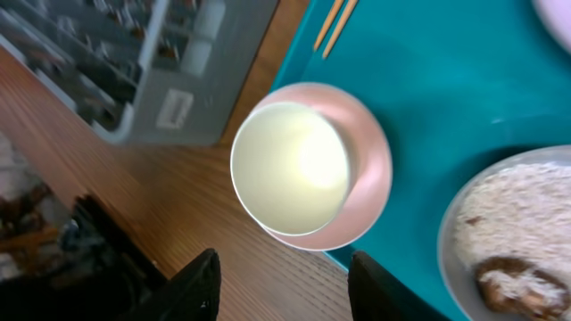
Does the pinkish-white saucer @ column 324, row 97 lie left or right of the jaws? Right
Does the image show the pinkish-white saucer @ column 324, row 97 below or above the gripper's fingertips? Above
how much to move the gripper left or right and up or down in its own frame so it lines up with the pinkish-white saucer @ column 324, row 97 2.7 centimeters right and 2.7 centimeters up
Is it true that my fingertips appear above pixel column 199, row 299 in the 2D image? Yes
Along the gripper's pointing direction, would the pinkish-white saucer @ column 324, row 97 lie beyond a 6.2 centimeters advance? Yes
